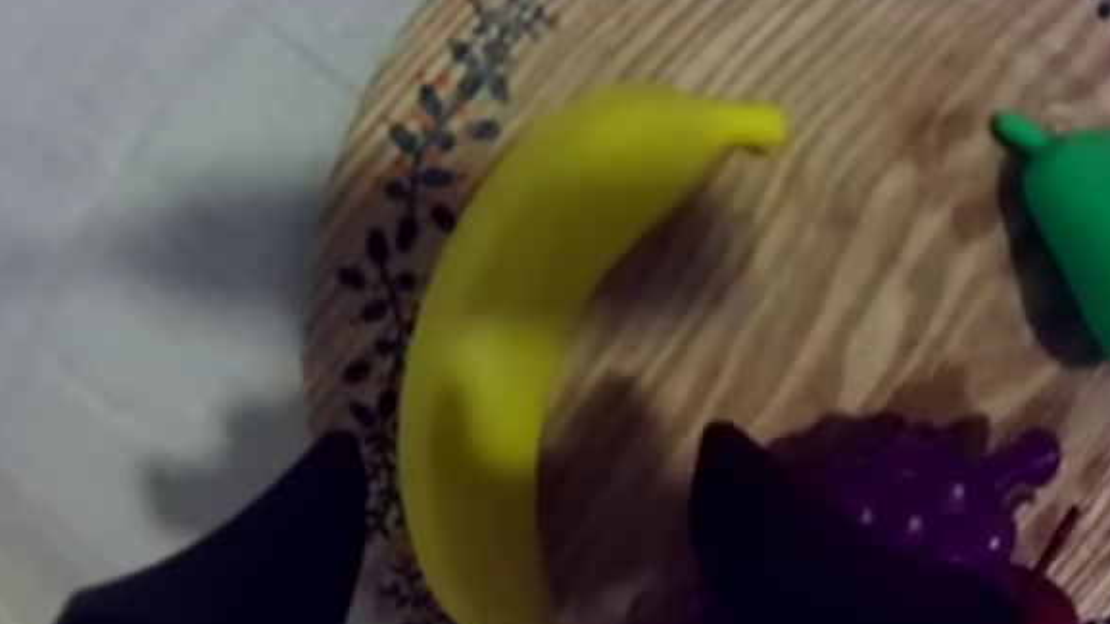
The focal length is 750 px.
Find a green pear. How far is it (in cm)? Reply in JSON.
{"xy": [1103, 235], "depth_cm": 15.3}
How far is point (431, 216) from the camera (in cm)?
18.4
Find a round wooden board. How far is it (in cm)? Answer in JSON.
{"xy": [832, 235], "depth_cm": 19.1}
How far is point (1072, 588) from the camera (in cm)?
19.6
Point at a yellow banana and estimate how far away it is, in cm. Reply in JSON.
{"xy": [527, 331], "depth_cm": 15.8}
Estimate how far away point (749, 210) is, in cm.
19.2
